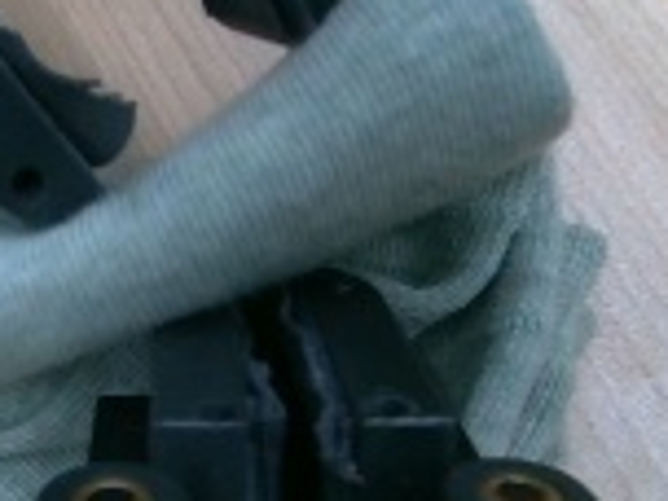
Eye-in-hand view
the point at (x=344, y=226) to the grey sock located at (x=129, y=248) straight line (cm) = 1.6
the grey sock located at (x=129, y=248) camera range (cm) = 7.1
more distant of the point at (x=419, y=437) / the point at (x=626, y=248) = point at (x=626, y=248)
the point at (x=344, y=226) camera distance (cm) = 7.4
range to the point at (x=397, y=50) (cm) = 7.6
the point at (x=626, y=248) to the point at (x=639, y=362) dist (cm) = 1.5
